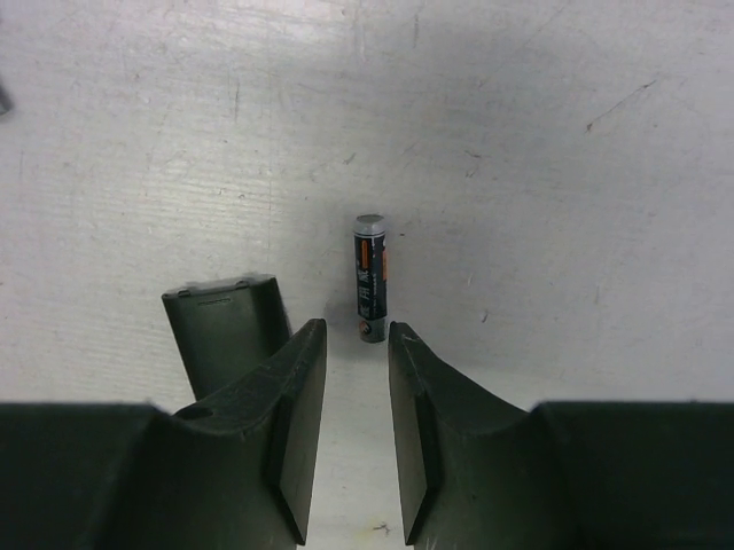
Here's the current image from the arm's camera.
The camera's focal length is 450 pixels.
What's the depth of the point at <334, 337> in this frame?
Answer:
The camera is 16.2 cm from the point at <334, 337>.
What's the depth of the point at <221, 206> in this frame?
Answer:
The camera is 14.1 cm from the point at <221, 206>.
What's the depth of the point at <344, 70> in this frame?
Answer:
The camera is 12.5 cm from the point at <344, 70>.
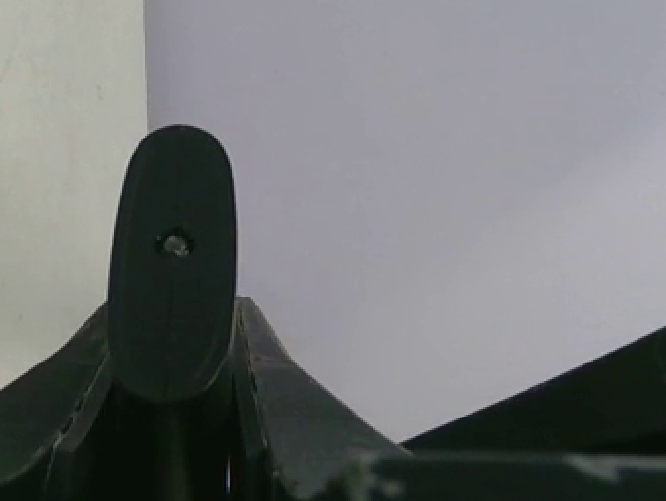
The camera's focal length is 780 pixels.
What's the depth of the point at <16, 77> in this frame?
Answer:
The camera is 45.3 cm from the point at <16, 77>.
What's the depth of the point at <107, 167> in this frame?
Answer:
The camera is 65.4 cm from the point at <107, 167>.
What's the depth of the point at <368, 93> in this frame?
Answer:
The camera is 85.3 cm from the point at <368, 93>.
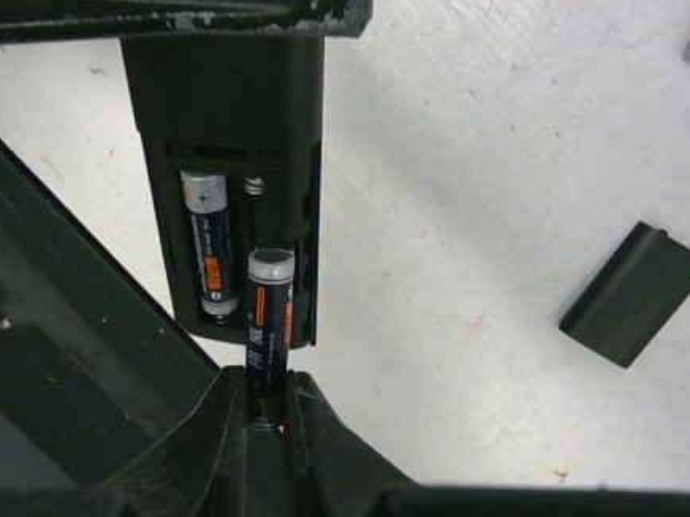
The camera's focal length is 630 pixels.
What's the depth of the point at <78, 84> in this frame?
Answer:
The camera is 30.2 cm from the point at <78, 84>.
What's the depth of the point at <374, 245> in this frame?
Answer:
The camera is 31.4 cm from the point at <374, 245>.
What's the depth of the point at <500, 443> in this frame?
Answer:
The camera is 34.2 cm from the point at <500, 443>.
